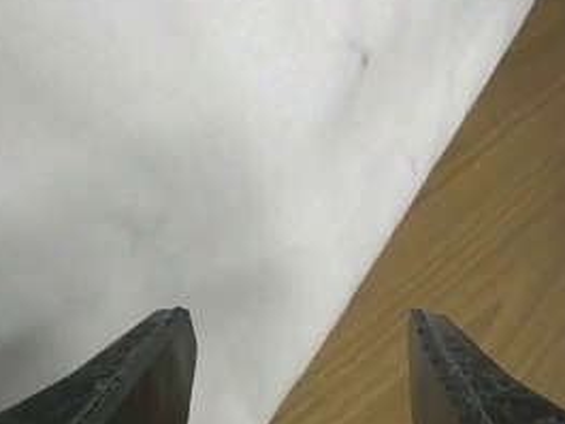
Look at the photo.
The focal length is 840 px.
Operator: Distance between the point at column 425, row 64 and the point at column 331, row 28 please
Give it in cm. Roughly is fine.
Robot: approximately 4 centimetres
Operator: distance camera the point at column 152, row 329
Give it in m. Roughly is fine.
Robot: approximately 0.13 metres
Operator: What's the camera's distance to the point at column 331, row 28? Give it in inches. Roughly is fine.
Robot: approximately 8 inches
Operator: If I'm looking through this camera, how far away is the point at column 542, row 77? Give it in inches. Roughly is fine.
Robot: approximately 13 inches
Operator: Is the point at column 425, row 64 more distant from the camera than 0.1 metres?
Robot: yep
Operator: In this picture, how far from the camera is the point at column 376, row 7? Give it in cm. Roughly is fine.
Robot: approximately 22 centimetres
